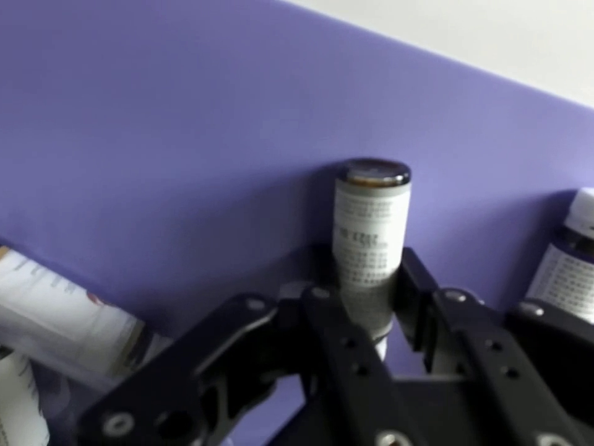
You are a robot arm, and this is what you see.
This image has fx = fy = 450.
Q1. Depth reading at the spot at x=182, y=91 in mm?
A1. ~146 millimeters.

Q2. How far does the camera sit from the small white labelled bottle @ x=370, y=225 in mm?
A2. ~146 millimeters.

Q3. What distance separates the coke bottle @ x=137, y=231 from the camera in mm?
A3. Not in frame.

